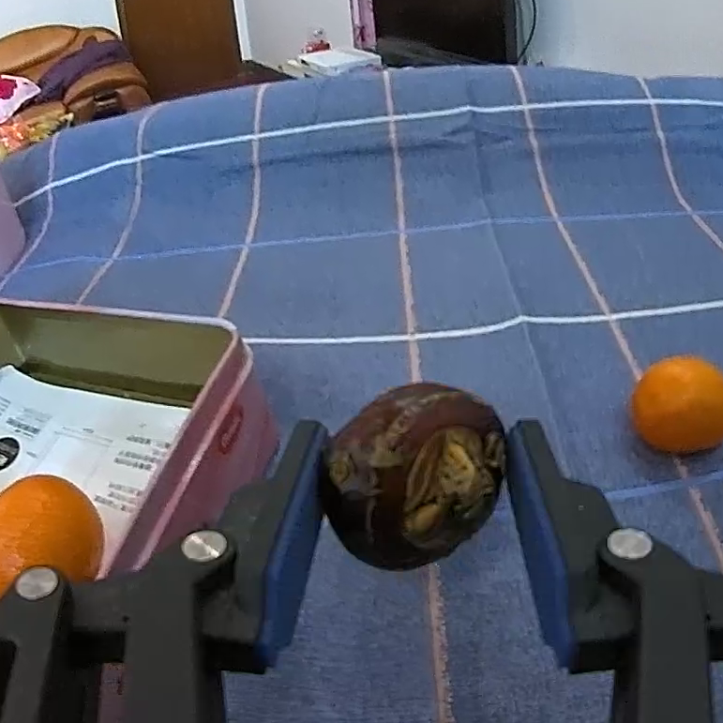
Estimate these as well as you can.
[request] Edge to edge, how wide is the dark brown mangosteen seen at (414, 471)? No need to be exact.
[reply] 4 cm
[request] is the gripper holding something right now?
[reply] Yes, it has a dark brown round fruit between its jaws.
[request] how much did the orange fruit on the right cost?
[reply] Can't tell from a photo.
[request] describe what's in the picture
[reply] A black gripper with blue pads holds a dark brown, mangosteen-like fruit over a blue checked cloth, with an open pink box holding papers and an orange fruit at left and another orange fruit at right.
